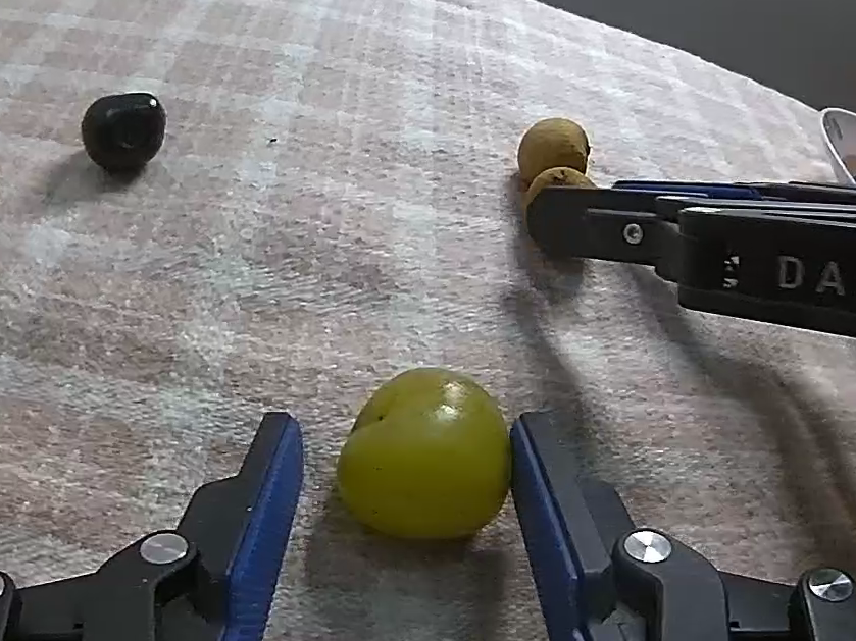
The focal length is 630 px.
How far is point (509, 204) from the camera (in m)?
0.203
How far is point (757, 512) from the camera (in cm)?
14.0
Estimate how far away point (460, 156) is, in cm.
21.4
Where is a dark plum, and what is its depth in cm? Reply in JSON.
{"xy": [123, 131], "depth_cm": 15.9}
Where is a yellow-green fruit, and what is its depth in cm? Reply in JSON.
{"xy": [424, 452], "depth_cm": 10.6}
